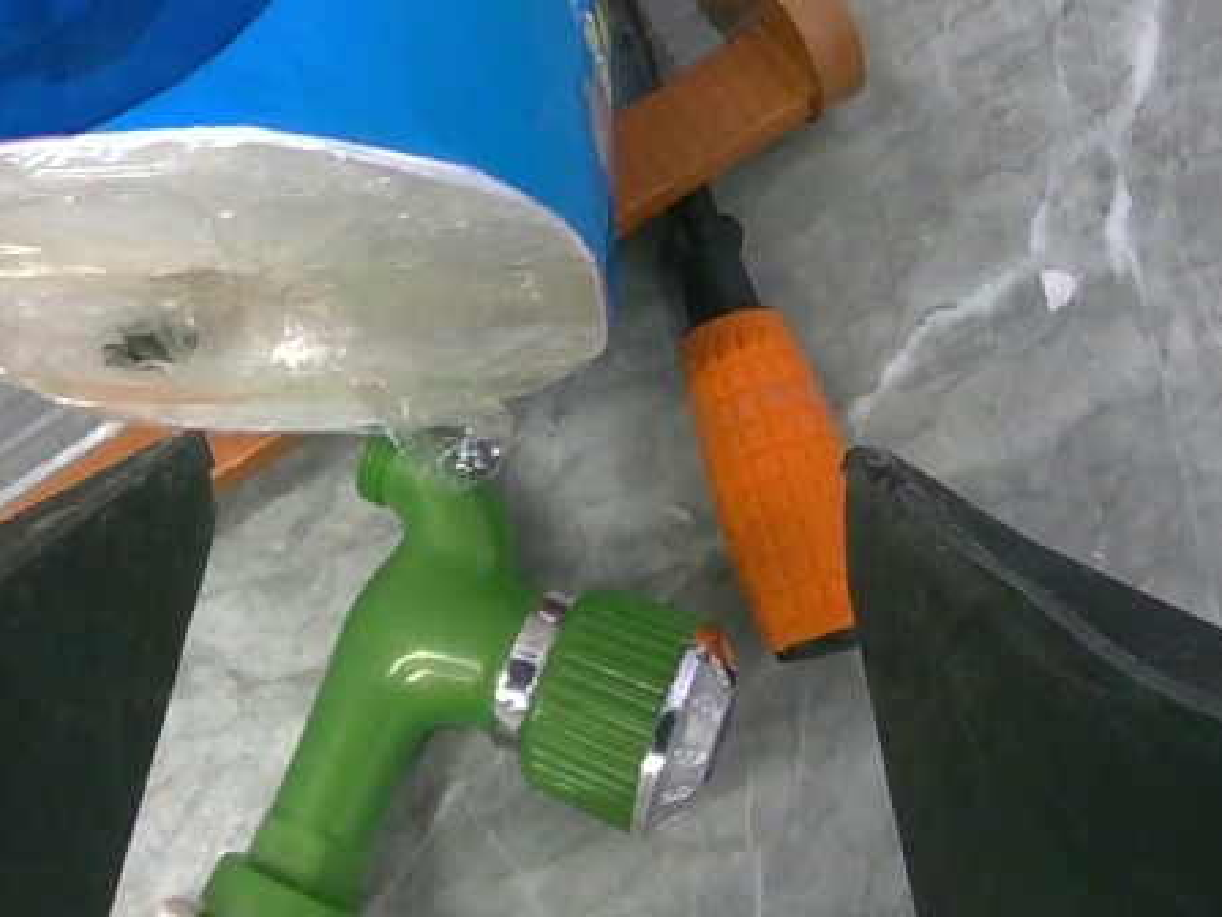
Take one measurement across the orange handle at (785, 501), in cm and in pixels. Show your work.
Real size ≈ 6.3 cm
Opposite edges: (738, 311), (823, 650)
Size in pixels = sqrt((823 - 738)^2 + (650 - 311)^2) = 349 px
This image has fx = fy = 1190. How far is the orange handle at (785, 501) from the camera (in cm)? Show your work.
Depth = focal length * real size / size in pixels = 1190 * 6.3 / 349 = 21.5 cm
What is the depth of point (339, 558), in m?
0.245
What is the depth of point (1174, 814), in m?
0.067
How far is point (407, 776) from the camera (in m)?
0.231
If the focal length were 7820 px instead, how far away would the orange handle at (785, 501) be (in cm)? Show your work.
Depth = focal length * real size / size in pixels = 7820 * 6.3 / 349 = 141.2 cm
